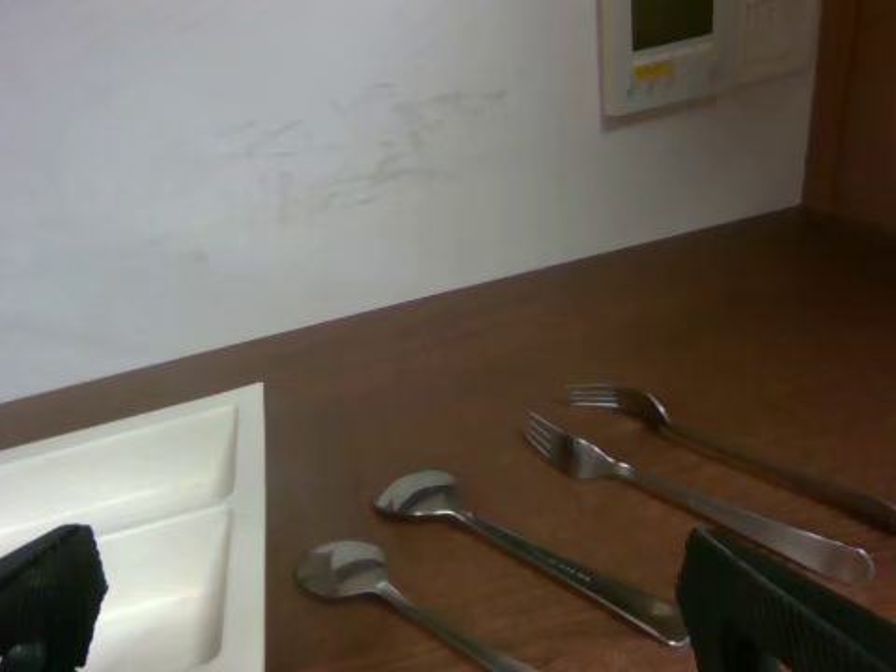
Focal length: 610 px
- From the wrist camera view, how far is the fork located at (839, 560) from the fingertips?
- around 28.6 centimetres
